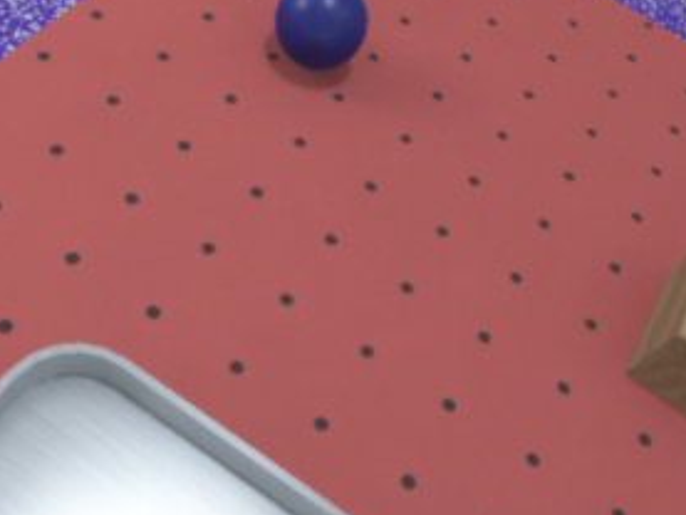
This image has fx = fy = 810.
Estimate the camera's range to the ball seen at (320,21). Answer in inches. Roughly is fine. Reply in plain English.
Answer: Seen from the camera, the ball seen at (320,21) lies at a depth of 19 inches.
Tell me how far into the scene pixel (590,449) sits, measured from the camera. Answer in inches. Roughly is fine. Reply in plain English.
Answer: From the lens, pixel (590,449) is about 17 inches away.
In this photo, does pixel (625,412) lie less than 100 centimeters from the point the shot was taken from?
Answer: Yes
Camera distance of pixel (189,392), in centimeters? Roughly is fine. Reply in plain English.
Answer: Along the camera's viewing axis, pixel (189,392) is 37 centimeters out.
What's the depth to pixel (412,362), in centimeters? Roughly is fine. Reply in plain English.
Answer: The camera is separated from pixel (412,362) by 42 centimeters.
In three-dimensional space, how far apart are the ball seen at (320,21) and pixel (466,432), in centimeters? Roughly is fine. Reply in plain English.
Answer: Measured in 3D, the distance from the ball seen at (320,21) to pixel (466,432) is 24 centimeters.
